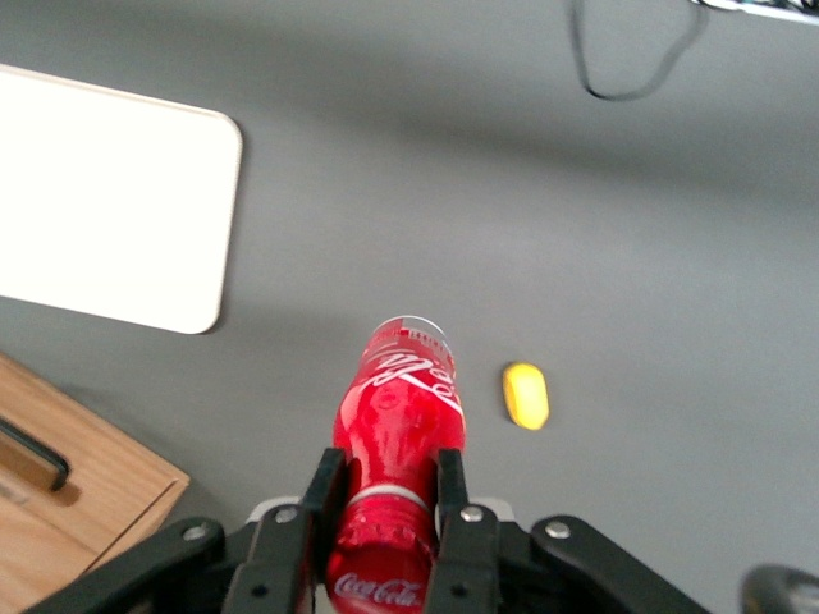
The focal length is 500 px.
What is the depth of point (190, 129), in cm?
57.2
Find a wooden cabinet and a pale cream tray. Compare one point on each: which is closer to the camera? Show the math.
Wooden cabinet: at (64, 513), depth ≈ 50.5 cm
Pale cream tray: at (104, 206), depth ≈ 59.0 cm
Comparison: 50.5 < 59.0
Answer: wooden cabinet
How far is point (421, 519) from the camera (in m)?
0.127
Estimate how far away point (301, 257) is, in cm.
60.0
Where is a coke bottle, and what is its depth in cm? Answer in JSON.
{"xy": [399, 385], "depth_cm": 18.2}
